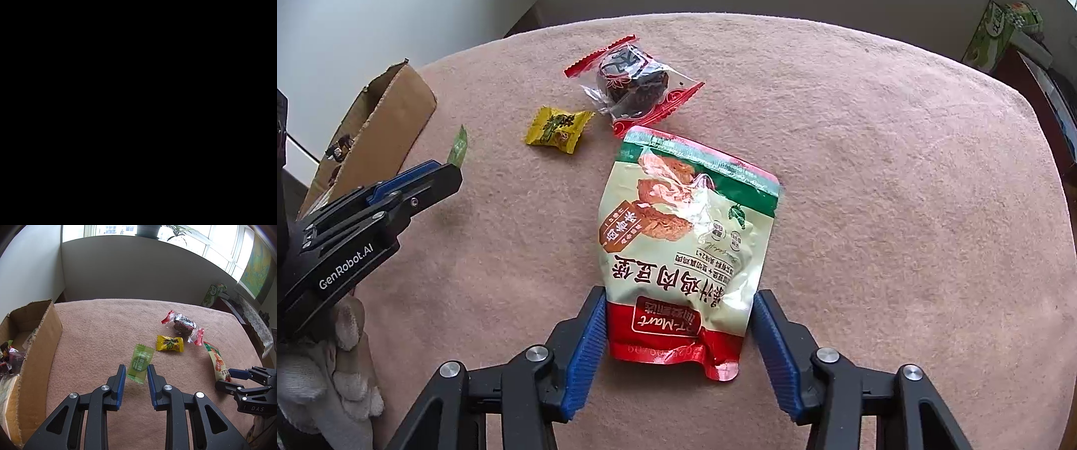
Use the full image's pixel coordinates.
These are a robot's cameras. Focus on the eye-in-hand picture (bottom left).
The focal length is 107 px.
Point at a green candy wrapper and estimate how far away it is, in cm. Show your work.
Pixel: (140, 363)
Edge pixels: (134, 381), (145, 345)
Size in pixels = sqrt((145 - 134)^2 + (381 - 345)^2) = 38 px
Actual size: about 4.5 cm
Distance from the camera = focal length * actual size / size in pixels = 107 * 4.5 / 38 = 12.7 cm
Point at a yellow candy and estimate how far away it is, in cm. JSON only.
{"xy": [169, 344], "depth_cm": 17.0}
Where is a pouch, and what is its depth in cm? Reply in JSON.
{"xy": [217, 361], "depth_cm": 13.4}
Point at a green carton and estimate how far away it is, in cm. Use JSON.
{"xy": [212, 295], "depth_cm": 67.9}
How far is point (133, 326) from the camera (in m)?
0.19
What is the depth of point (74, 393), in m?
0.07
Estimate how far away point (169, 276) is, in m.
0.61
